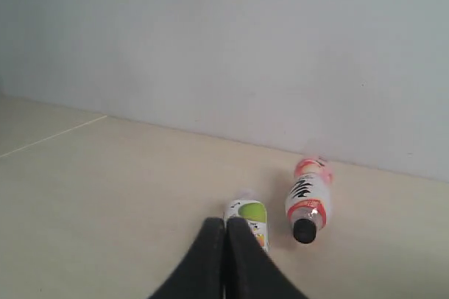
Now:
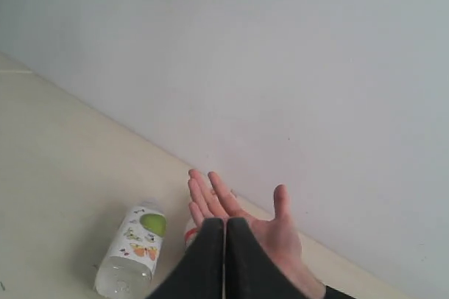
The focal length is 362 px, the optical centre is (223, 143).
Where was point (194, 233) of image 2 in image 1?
[295, 209]
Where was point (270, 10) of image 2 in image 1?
out of view
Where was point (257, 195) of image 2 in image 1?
[348, 153]
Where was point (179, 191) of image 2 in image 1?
[269, 173]
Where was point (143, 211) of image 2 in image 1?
[239, 204]
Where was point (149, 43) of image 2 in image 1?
[191, 47]
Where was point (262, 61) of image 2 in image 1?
[304, 17]
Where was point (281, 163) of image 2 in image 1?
[362, 111]
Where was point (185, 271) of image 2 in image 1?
on the gripper
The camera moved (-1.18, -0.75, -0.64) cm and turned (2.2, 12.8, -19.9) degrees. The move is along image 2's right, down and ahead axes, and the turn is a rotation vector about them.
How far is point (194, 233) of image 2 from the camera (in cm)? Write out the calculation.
In image 1: (295, 209)
Lens distortion: small
Without the rotation = (295, 209) rotated by (-2.2, -12.8, 19.9) degrees = (186, 229)
Parallax in x = 186 - 194 = -8 px, too small to triangulate
Estimated depth ≈ 52.5 cm
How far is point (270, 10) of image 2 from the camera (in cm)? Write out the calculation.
In image 1: out of view, so can't triangulate
Estimated depth ≈ 67.8 cm
